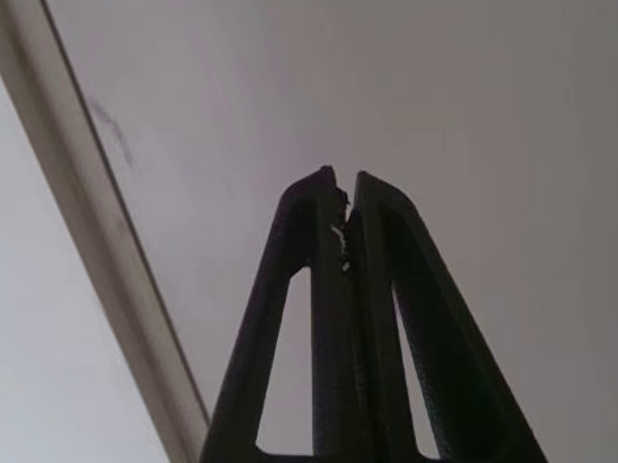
Say which is nearer to the lens: pixel [164, 95] or pixel [189, 323].

pixel [164, 95]

Give me the depth of the plain white-grey panel at pixel [478, 19].

0.520 m

Estimate the distance from the camera to pixel [522, 53].

0.529 m

How distant is pixel [189, 323] from the plain white-grey panel at pixel [478, 19]?

0.306 m

Tell me: pixel [154, 12] or pixel [583, 437], which is nearer the camera?

pixel [154, 12]

